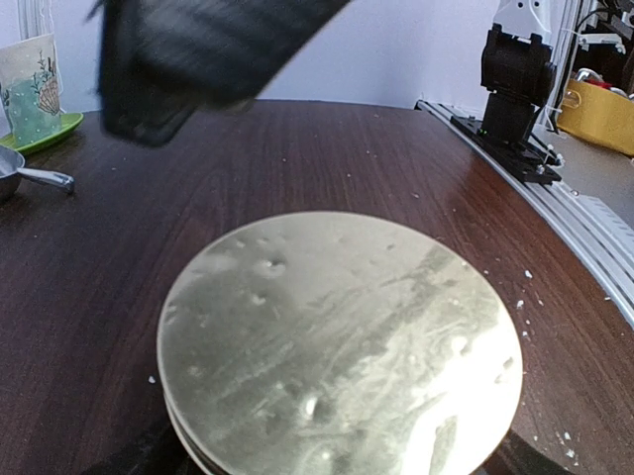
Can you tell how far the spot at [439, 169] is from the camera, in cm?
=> 30.7 cm
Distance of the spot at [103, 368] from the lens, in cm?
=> 11.5 cm
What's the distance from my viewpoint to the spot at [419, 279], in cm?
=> 7.8 cm
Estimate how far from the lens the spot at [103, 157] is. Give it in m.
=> 0.283 m
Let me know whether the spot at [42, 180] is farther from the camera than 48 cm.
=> no
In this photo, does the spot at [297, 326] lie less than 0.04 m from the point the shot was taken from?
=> no
